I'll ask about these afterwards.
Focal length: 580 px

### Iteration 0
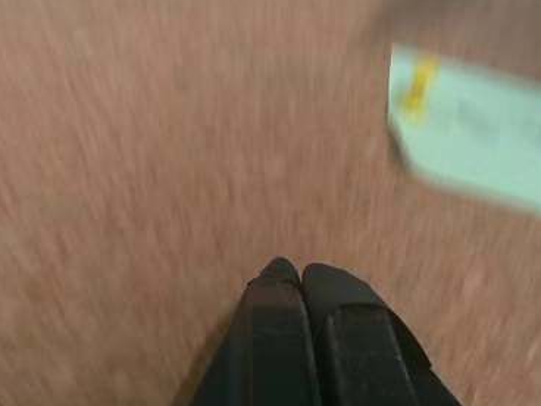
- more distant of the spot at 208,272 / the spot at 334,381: The spot at 208,272
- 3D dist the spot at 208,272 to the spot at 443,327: 2 inches
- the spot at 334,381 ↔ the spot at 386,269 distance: 2 inches
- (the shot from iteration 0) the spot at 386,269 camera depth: 5 inches

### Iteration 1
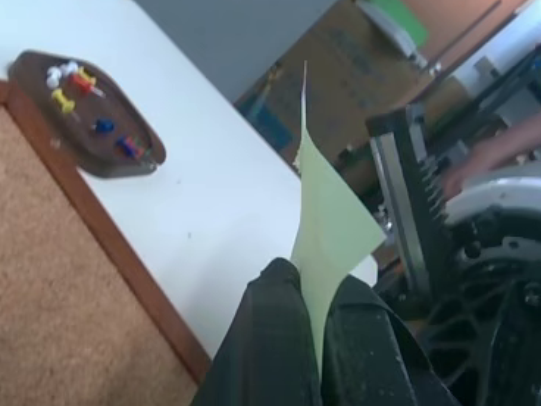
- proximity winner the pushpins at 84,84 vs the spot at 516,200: The spot at 516,200
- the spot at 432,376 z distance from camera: 3 inches
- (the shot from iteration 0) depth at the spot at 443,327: 4 inches
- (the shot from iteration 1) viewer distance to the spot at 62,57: 14 inches
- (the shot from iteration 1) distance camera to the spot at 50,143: 11 inches
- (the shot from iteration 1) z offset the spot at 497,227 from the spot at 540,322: 1 inch
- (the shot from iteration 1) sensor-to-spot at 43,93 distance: 13 inches
